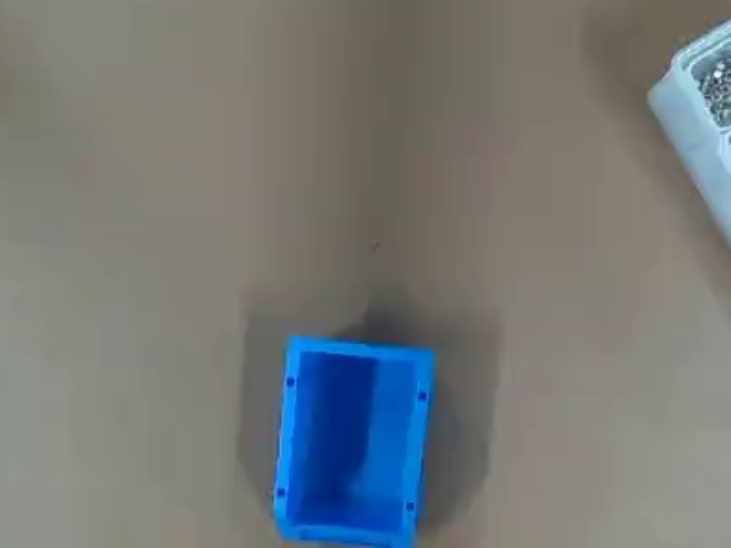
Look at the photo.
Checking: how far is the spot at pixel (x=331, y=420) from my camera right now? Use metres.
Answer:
around 0.638 metres
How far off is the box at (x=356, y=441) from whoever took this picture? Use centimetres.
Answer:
around 63.8 centimetres
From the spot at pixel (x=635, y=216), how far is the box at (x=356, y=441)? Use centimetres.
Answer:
around 31.1 centimetres
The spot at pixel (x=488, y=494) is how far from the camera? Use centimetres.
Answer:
around 62.9 centimetres
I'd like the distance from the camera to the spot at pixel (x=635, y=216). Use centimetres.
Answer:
around 61.4 centimetres
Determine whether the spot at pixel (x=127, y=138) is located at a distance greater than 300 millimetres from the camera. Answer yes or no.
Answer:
yes
